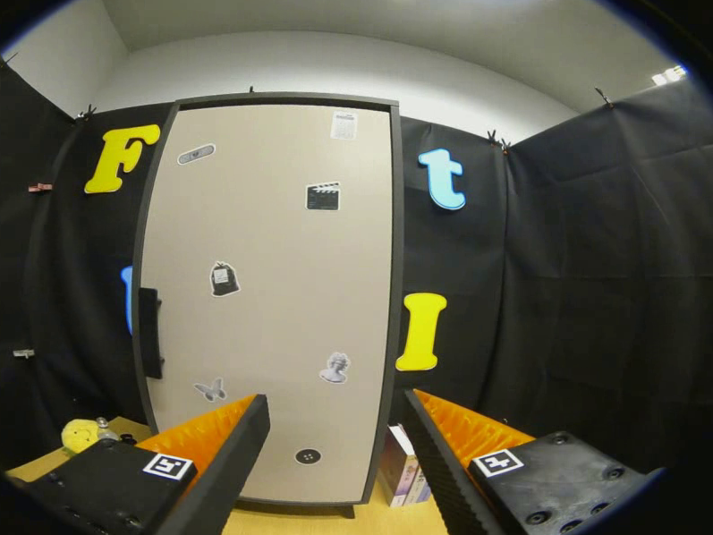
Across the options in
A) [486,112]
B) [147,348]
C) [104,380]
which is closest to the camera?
[147,348]

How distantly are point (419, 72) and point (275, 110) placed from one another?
1129 millimetres

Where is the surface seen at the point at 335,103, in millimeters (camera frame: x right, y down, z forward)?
(-28, -306, 406)

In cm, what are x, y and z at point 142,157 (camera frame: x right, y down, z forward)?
(-74.6, -45.4, 76.4)

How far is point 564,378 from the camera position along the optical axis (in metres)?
0.713

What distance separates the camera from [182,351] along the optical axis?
0.354 metres

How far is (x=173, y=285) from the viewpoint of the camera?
35.7 centimetres

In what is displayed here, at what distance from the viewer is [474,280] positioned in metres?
1.009

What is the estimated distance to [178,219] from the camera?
361 mm

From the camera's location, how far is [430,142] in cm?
100.9

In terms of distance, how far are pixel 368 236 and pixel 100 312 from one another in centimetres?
96.0

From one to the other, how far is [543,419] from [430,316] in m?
0.621

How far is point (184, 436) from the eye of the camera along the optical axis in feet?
0.276

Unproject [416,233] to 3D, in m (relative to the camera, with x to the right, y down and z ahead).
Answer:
(0.203, -0.130, 0.970)

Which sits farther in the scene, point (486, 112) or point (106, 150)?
point (486, 112)

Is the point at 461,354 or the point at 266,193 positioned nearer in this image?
the point at 266,193

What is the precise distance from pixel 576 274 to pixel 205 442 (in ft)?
3.327

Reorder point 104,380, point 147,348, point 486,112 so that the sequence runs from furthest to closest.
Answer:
point 486,112, point 104,380, point 147,348

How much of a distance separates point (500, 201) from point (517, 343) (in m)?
0.626

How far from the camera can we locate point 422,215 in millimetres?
979

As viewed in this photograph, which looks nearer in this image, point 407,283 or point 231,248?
point 231,248

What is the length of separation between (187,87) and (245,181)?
3.446 ft

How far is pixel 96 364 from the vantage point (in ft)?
2.219
